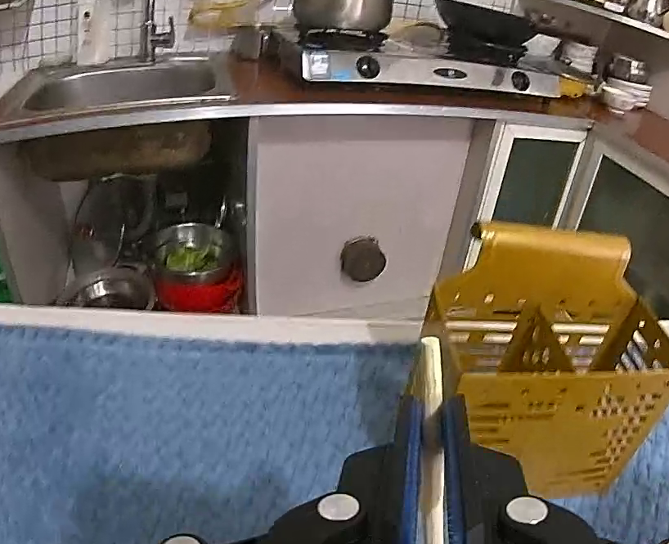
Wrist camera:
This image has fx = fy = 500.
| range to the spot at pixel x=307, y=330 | 42.8 cm |
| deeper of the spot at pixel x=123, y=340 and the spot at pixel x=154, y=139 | The spot at pixel x=154, y=139 |
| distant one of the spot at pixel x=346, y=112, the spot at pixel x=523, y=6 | The spot at pixel x=523, y=6 |
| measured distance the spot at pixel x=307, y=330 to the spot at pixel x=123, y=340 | 15.9 cm |
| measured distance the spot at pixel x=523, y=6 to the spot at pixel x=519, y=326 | 167.6 cm |
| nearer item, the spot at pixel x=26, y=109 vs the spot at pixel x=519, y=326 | The spot at pixel x=519, y=326 |
